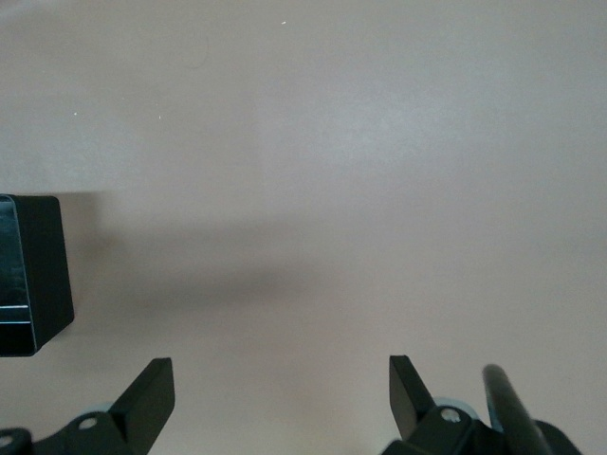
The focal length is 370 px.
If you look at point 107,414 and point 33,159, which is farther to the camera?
point 33,159

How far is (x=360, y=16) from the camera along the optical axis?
1.795 feet

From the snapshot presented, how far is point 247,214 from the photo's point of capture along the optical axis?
23.63 inches

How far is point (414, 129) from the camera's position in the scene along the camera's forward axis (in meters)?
0.569

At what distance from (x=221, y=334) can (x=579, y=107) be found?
678 mm

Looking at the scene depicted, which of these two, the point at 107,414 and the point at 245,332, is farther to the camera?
the point at 245,332

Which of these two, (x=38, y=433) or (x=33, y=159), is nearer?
(x=33, y=159)

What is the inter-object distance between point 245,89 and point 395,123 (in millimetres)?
241

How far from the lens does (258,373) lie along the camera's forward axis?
64.2cm

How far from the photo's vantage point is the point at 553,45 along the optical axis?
0.542 m

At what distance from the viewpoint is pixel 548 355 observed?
616mm

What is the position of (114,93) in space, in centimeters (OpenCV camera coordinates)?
(-30.5, -21.6, 57.9)

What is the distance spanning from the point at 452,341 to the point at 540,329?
14.6cm

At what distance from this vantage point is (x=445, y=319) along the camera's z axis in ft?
2.013

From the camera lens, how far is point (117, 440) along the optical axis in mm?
95

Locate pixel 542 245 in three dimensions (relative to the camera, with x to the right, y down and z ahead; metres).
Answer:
(0.383, 0.026, 0.588)

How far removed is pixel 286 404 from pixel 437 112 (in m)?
0.553
